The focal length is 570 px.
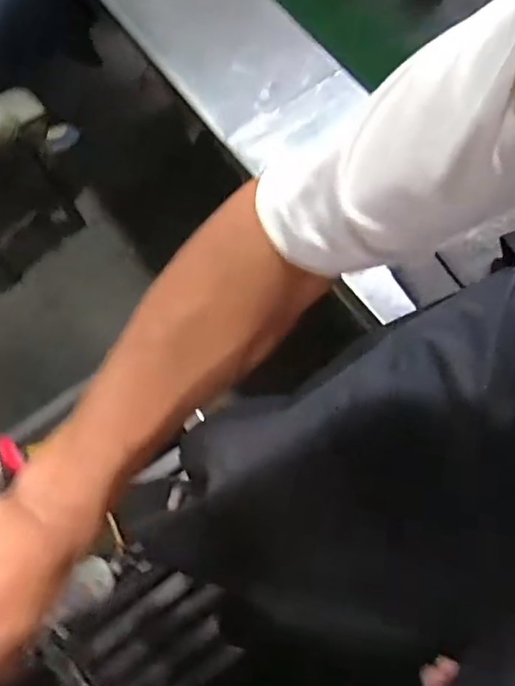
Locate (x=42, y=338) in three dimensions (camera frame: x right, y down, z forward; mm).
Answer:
(-567, -21, 1505)

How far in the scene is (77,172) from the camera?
4.262ft

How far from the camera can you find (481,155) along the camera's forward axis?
248 millimetres

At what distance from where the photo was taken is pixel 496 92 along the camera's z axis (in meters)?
0.232

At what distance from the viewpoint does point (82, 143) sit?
130.1 centimetres

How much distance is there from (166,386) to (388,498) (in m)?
0.353

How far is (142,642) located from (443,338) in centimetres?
84.2

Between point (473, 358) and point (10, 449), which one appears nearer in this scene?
point (473, 358)

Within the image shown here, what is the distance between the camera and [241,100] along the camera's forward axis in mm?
833

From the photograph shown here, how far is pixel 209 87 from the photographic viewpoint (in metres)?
0.827

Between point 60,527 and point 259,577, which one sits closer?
point 60,527

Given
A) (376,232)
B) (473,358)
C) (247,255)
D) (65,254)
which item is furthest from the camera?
(65,254)

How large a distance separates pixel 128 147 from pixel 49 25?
1.041ft

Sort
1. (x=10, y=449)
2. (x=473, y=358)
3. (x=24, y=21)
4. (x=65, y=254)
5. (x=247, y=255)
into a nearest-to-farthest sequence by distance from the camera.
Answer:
(x=247, y=255)
(x=473, y=358)
(x=10, y=449)
(x=24, y=21)
(x=65, y=254)

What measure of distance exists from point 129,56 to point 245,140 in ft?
2.068

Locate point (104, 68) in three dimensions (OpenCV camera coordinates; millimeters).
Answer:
(-353, -636, 1242)

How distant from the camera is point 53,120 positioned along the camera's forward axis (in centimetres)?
128.3

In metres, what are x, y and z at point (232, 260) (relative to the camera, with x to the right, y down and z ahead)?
(-0.015, -0.050, 0.327)

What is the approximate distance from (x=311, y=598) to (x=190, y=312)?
0.383 meters

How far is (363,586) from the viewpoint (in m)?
0.600

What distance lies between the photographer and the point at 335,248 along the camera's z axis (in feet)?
1.015

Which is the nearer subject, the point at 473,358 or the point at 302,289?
the point at 302,289

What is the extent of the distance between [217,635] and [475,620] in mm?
646
